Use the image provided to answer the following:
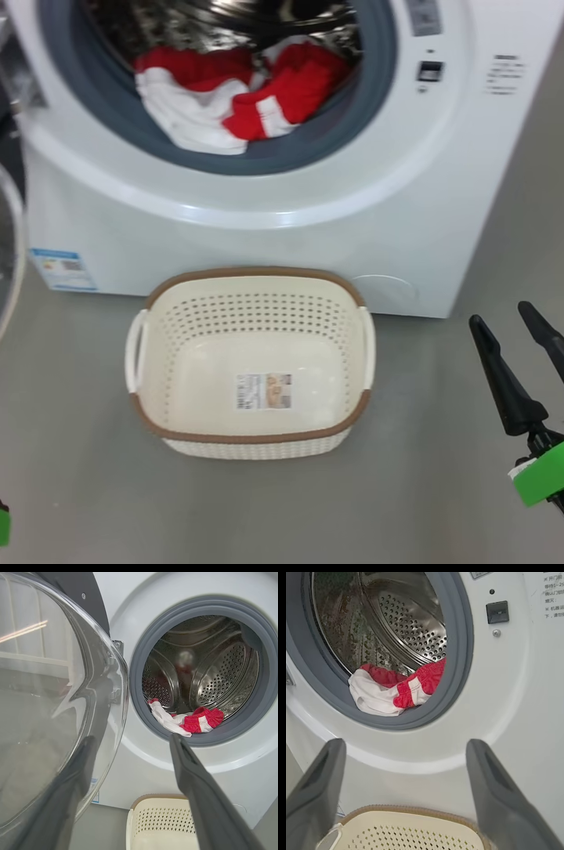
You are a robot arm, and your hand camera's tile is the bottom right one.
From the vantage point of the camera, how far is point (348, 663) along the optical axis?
1.888ft

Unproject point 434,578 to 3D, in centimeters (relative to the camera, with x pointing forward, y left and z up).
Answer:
(31.9, -1.0, 14.2)

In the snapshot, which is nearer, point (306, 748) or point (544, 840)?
point (544, 840)

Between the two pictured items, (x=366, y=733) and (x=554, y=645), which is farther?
(x=366, y=733)

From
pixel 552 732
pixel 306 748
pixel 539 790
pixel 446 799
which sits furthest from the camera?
pixel 306 748

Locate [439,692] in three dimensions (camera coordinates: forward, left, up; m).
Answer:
(0.405, -0.018, 0.024)

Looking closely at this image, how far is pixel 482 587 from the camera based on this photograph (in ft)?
1.018

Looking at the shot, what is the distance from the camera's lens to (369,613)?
2.380ft

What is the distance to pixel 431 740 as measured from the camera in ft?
1.526

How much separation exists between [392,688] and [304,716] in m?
0.179

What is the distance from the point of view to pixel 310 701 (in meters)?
0.539

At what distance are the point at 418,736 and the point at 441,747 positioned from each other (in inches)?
1.56

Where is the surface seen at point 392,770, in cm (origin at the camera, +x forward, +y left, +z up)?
(51.6, 5.6, -10.1)

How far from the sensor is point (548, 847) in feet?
0.216

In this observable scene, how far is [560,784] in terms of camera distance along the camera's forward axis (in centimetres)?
38.3

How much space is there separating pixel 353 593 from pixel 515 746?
508 millimetres

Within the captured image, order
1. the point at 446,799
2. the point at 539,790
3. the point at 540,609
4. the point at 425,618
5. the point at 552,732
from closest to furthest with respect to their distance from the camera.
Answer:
the point at 540,609, the point at 552,732, the point at 539,790, the point at 446,799, the point at 425,618

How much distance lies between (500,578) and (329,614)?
0.403m

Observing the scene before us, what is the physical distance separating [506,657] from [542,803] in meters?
0.202

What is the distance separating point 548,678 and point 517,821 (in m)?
0.273

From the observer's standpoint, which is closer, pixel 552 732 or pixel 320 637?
pixel 552 732

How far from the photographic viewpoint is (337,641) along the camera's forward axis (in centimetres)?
59.7

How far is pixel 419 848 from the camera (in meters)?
0.560
